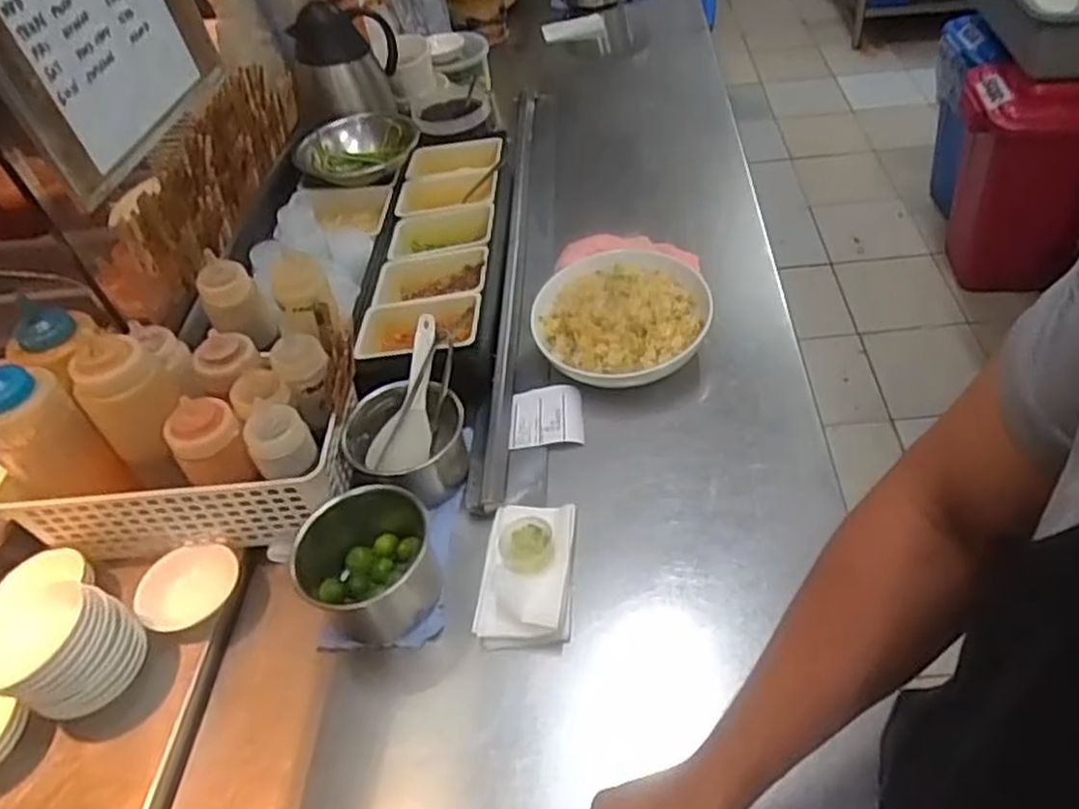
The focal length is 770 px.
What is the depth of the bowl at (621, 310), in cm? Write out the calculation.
Edges: (529, 318), (712, 318)
True span: about 22.1 cm
Span in the image = 712 - 529 = 183 px
Distance = focal length * true span / span in the image = 770 * 22.1 / 183 = 93.0 cm
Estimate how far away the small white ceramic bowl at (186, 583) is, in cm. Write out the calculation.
Edges: (138, 618), (236, 553)
True span: about 11.0 cm
Span in the image = sqrt((236 - 138)^2 + (618 - 553)^2) = 118 px
Distance = focal length * true span / span in the image = 770 * 11.0 / 118 = 71.8 cm
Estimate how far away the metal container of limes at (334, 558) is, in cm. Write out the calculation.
Edges: (372, 485), (372, 647)
True span: about 15.0 cm
Span in the image = 647 - 485 = 162 px
Distance = focal length * true span / span in the image = 770 * 15.0 / 162 = 71.3 cm
